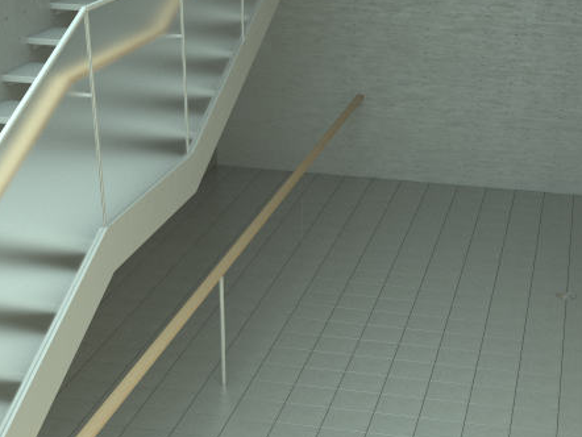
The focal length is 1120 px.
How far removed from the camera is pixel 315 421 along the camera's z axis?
7.87 m

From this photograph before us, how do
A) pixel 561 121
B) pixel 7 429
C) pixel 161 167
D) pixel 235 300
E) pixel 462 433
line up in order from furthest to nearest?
pixel 561 121, pixel 235 300, pixel 462 433, pixel 161 167, pixel 7 429

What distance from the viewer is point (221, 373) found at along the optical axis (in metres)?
8.42

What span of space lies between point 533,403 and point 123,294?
3.81 meters

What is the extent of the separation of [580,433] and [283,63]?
22.9 feet

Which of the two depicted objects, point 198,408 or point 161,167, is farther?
point 198,408

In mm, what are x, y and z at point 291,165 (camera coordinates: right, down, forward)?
(11, -554, 14020)

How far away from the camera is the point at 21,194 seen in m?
5.33

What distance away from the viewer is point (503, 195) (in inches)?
523

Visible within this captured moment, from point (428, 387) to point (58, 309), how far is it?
3546 mm

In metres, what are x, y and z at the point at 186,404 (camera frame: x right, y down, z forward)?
(-0.75, 1.25, 8.10)

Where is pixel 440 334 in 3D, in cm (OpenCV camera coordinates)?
(121, 89, 942)

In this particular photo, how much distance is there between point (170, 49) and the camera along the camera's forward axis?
7.34 metres

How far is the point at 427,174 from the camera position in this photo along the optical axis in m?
13.7

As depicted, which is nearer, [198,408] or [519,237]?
[198,408]

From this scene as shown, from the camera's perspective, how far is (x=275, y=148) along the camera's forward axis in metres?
14.0

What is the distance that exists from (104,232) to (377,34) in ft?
25.1

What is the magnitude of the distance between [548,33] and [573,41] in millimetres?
271

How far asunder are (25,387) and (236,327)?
4236 mm

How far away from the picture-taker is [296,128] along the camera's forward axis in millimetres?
13899

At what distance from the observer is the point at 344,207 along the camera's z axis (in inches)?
501

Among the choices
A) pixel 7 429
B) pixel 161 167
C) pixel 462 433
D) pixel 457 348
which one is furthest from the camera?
pixel 457 348

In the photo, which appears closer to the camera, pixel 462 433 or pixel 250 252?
pixel 462 433
